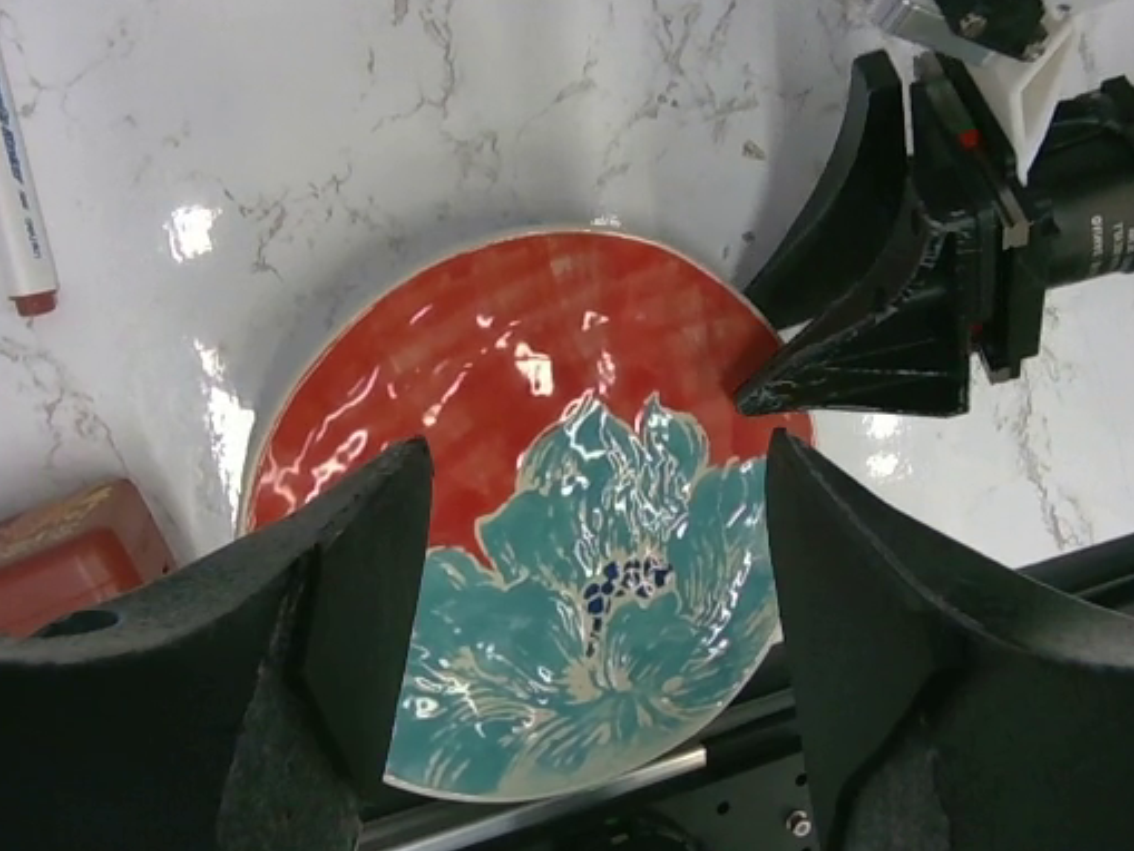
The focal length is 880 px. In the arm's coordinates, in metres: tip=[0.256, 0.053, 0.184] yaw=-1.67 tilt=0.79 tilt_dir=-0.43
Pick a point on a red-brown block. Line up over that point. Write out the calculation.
Red-brown block: at (23, 566)
Where the gripper would land: (455, 337)
Offset right in the image: about -0.124 m
Offset up in the image: about -0.051 m
Image right, in the arm's axes = (cos(yaw), sin(yaw)) = (cos(-1.67), sin(-1.67)) = (-0.099, -0.995)
Image up, in the arm's axes = (-sin(yaw), cos(yaw)) = (0.995, -0.099)
Move = offset right * image right + offset up * image up = -0.124 * (-0.099, -0.995) + (-0.051) * (0.995, -0.099) = (-0.038, 0.128) m
New position = tip + move = (0.256, 0.053) + (-0.038, 0.128) = (0.218, 0.181) m
Length of the move = sqrt((-0.038)^2 + 0.128^2) = 0.134 m
Already lined up (within 0.02 m)? 0.134 >= 0.02, so no
